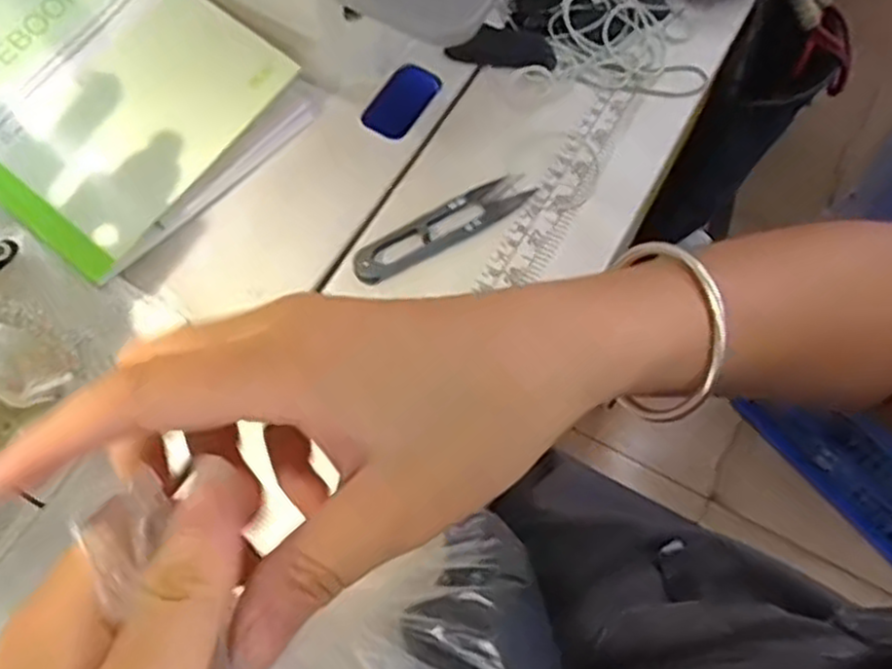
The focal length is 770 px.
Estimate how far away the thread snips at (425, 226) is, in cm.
39.2
